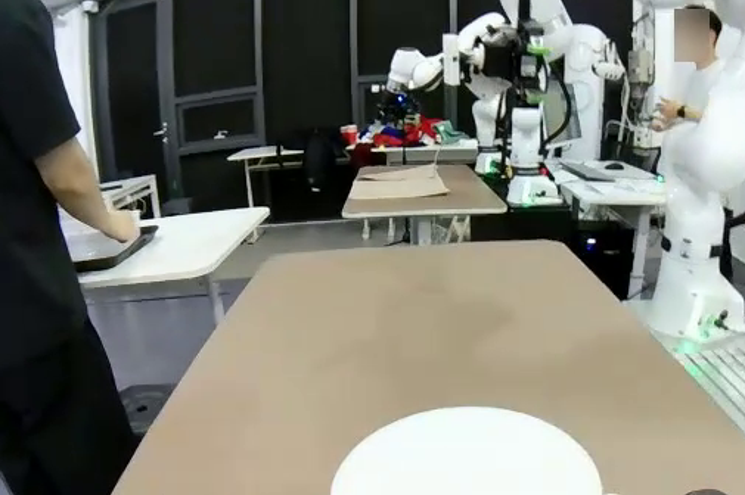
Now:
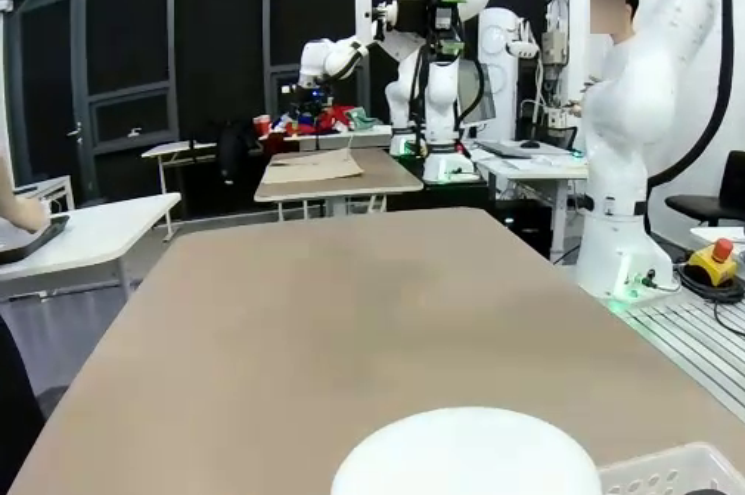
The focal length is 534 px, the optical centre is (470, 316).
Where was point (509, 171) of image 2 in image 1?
[592, 196]
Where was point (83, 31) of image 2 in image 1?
[169, 35]
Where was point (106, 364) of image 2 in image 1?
[200, 384]
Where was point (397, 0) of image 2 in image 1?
[484, 44]
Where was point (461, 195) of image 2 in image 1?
[543, 220]
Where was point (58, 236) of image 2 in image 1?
[147, 246]
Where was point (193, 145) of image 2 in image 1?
[280, 151]
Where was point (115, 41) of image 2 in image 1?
[202, 46]
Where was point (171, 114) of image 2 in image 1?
[258, 118]
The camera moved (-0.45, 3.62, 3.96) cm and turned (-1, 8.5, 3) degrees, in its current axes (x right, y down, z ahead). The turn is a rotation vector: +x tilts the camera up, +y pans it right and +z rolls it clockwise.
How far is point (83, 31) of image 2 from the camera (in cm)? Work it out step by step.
Match in image 1: (169, 35)
Lens distortion: too large to triangulate
Estimated depth ≈ 326.2 cm
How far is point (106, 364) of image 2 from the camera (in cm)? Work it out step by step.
Match in image 1: (200, 384)
Lens distortion: too large to triangulate
Estimated depth ≈ 46.5 cm
